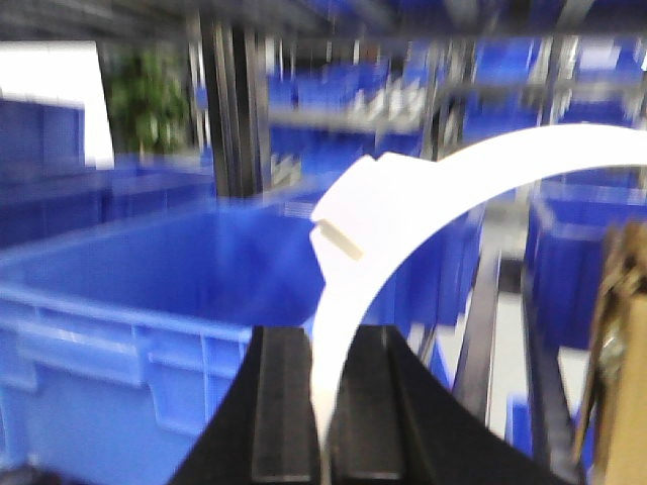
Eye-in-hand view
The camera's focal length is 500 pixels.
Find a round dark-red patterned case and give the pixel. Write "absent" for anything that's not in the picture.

absent

